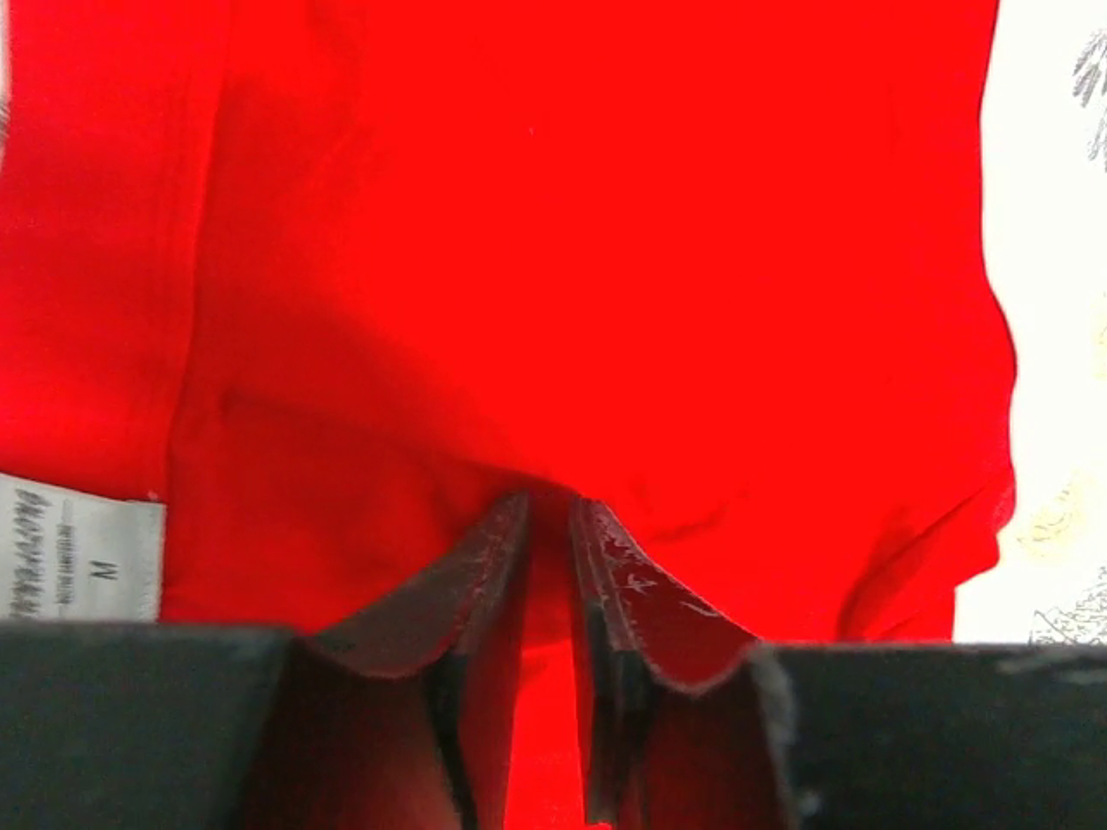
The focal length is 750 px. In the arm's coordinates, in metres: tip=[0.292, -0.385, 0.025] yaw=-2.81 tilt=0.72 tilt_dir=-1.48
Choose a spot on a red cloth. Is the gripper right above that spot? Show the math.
Red cloth: at (429, 251)
Spot straight below the gripper: (537, 507)
Error right in the picture ≈ -0.021 m
Error up in the picture ≈ 0.052 m
Picture right, in the arm's axes = (cos(yaw), sin(yaw)) = (cos(-2.81), sin(-2.81)) = (-0.946, -0.326)
Picture up, in the arm's axes = (-sin(yaw), cos(yaw)) = (0.326, -0.946)
Move = error right × picture right + error up × picture up = -0.021 × (-0.946, -0.326) + 0.052 × (0.326, -0.946) = (0.037, -0.042) m
Target = tip + move = (0.292, -0.385) + (0.037, -0.042) = (0.329, -0.427) m
Distance to move = √(0.037² + (-0.042)²) = 0.056 m
Lined up (within 0.02 m)? 0.056 ≥ 0.02, so no
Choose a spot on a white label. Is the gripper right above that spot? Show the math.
White label: at (57, 557)
Spot straight below the gripper: (537, 507)
Error right in the picture ≈ -0.091 m
Error up in the picture ≈ -0.004 m
Picture right, in the arm's axes = (cos(yaw), sin(yaw)) = (cos(-2.81), sin(-2.81)) = (-0.946, -0.326)
Picture up, in the arm's axes = (-sin(yaw), cos(yaw)) = (0.326, -0.946)
Move = error right × picture right + error up × picture up = -0.091 × (-0.946, -0.326) + (-0.004) × (0.326, -0.946) = (0.085, 0.033) m
Target = tip + move = (0.292, -0.385) + (0.085, 0.033) = (0.377, -0.352) m
Distance to move = √(0.085² + 0.033²) = 0.091 m
Lined up (within 0.02 m)? 0.091 ≥ 0.02, so no
